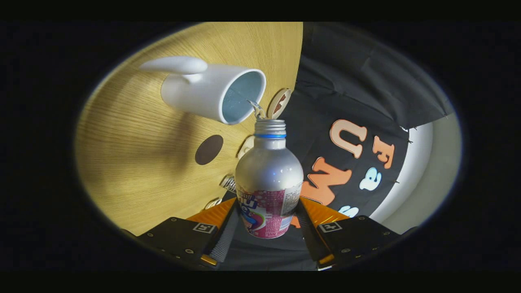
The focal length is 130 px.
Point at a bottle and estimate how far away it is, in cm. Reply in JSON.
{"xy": [268, 170], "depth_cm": 10.0}
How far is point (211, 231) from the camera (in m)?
0.066
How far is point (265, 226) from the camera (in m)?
0.113
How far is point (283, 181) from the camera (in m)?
0.100
